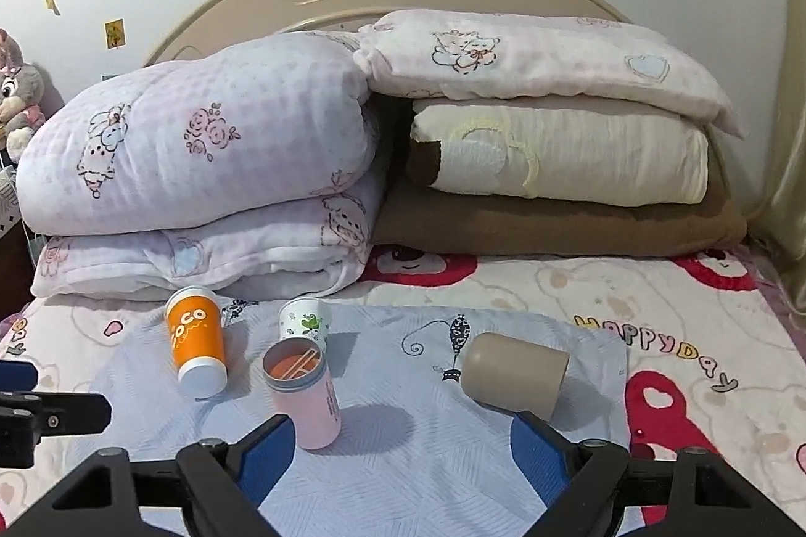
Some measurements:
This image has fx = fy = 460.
Query: Hey, how wide's the pink cup @ (296, 370)? (Unit: centimeters) Round it.
Result: 6 centimeters.
Query: Could a parallel gripper set to 4 centimeters close around the taupe cup @ (509, 373)? (Y/N)
Result: N.
Query: Which object, the bed sheet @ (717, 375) or the pink cup @ (296, 370), has more distance to the camera?
Result: The bed sheet.
